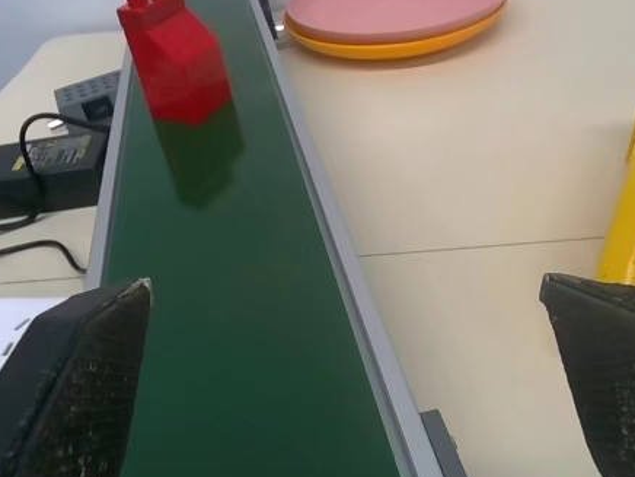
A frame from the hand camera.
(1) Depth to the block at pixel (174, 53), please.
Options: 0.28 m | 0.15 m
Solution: 0.28 m
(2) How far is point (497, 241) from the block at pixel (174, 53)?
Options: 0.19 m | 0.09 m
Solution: 0.19 m
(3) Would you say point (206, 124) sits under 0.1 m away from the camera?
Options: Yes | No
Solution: No
